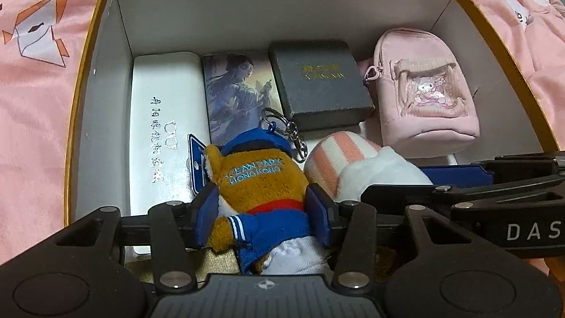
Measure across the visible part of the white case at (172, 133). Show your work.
True span ≈ 5.7 cm
Edge pixels: (129, 133), (209, 133)
Span in pixels = 209 - 129 = 80 px
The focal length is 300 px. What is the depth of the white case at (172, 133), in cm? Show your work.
Distance from the camera = focal length · true span / span in pixels = 300 · 5.7 / 80 = 21.4 cm
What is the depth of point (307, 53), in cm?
25.1
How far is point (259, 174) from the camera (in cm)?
15.5
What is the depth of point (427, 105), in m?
0.21
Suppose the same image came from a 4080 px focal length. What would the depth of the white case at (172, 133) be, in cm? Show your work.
Distance from the camera = focal length · true span / span in pixels = 4080 · 5.7 / 80 = 290.7 cm
